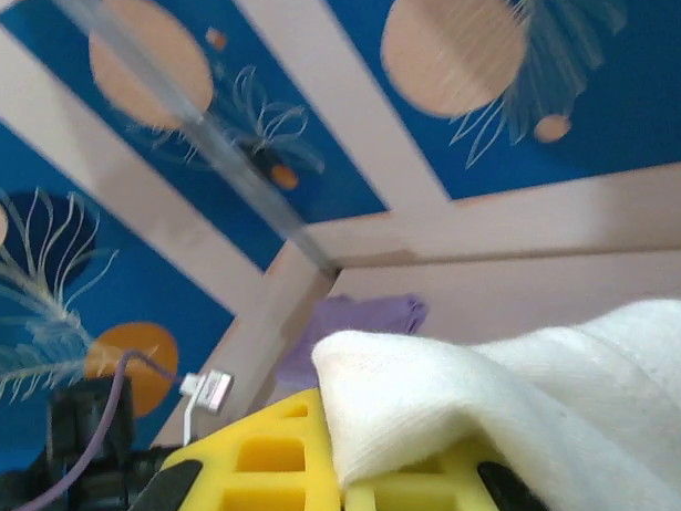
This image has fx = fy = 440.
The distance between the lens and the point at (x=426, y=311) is 76 cm.
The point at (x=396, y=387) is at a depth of 7 cm.
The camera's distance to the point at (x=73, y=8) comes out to 69 cm.
